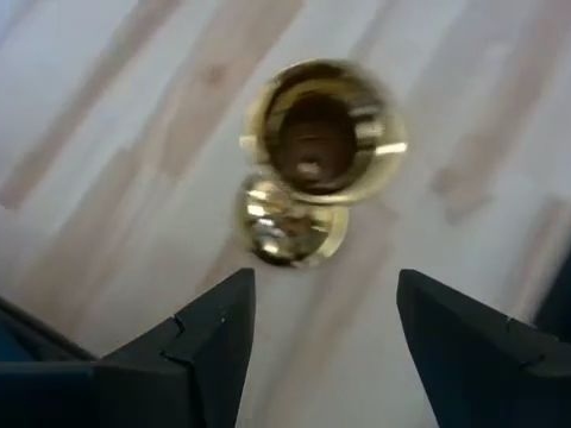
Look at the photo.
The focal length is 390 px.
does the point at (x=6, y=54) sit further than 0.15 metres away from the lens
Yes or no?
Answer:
Yes.
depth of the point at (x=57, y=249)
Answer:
Around 0.233 metres.
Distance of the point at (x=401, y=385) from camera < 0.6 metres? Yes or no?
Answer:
Yes.
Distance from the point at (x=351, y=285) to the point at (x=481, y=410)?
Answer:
Around 0.174 metres.
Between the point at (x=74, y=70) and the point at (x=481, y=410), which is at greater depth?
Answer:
The point at (x=74, y=70).
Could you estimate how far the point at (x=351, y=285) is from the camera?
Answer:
Around 0.241 metres.
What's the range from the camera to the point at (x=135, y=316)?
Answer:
Around 0.233 metres.
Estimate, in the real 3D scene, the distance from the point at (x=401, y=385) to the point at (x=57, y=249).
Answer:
Around 0.227 metres.
